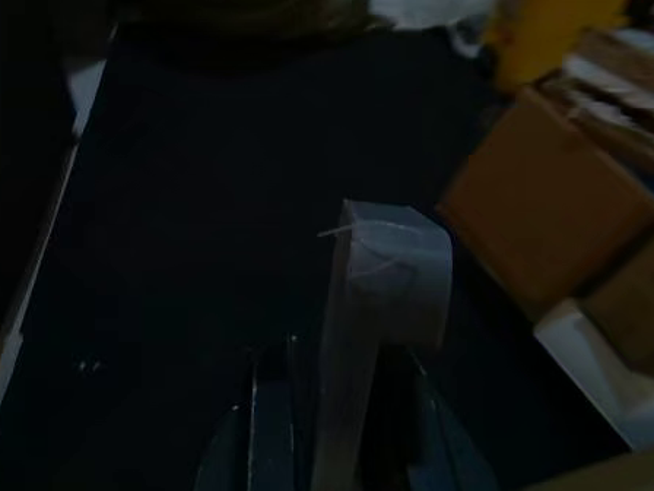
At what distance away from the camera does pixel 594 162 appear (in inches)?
29.82

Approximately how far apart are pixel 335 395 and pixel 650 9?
0.928 m

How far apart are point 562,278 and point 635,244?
9.5cm

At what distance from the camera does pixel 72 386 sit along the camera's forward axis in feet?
2.585

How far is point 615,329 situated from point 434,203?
1.231 feet

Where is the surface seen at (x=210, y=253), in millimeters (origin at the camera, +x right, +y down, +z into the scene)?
(-184, 13, 932)

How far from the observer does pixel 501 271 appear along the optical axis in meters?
0.868

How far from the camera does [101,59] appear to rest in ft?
3.885

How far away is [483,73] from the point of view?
1260mm

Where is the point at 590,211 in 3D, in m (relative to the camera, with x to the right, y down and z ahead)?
(0.324, -0.042, 0.761)

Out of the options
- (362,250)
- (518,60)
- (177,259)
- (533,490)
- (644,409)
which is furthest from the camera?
(518,60)

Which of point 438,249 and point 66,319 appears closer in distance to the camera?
point 438,249

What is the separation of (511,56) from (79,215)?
85.3 cm

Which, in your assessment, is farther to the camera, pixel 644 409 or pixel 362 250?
pixel 644 409

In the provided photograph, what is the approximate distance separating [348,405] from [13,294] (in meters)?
0.897

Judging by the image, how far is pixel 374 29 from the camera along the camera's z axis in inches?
52.10

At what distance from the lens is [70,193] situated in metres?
0.981

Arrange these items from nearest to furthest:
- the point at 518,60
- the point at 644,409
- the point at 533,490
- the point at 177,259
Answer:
the point at 533,490 < the point at 644,409 < the point at 177,259 < the point at 518,60

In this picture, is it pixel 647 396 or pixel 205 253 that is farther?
pixel 205 253

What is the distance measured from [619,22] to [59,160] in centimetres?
87.5

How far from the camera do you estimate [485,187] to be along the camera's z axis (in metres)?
0.879

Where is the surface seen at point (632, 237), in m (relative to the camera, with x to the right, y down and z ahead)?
(0.360, -0.009, 0.731)

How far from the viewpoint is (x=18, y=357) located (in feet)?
2.648
